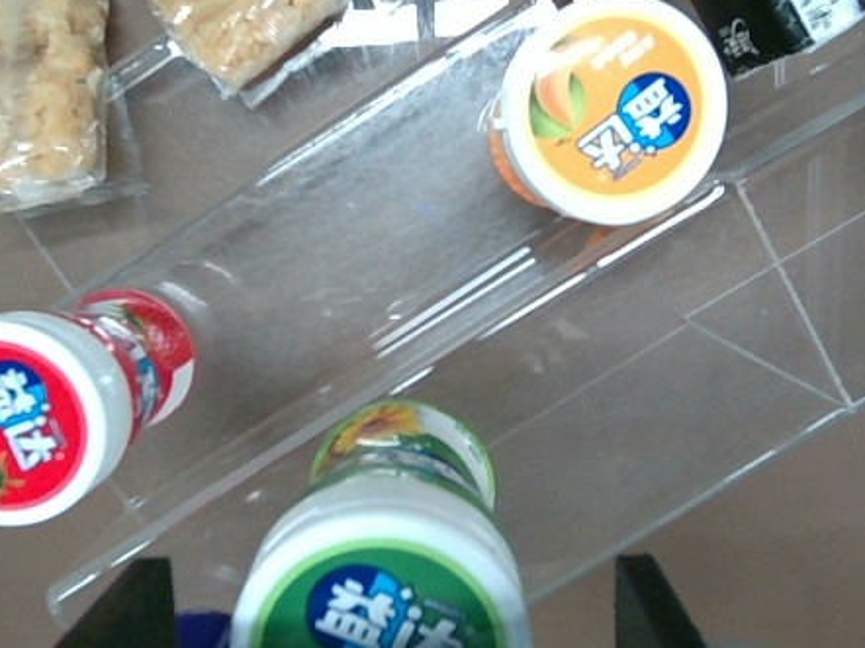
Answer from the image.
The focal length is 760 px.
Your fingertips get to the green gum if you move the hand 0 cm left, 0 cm down and 2 cm back.
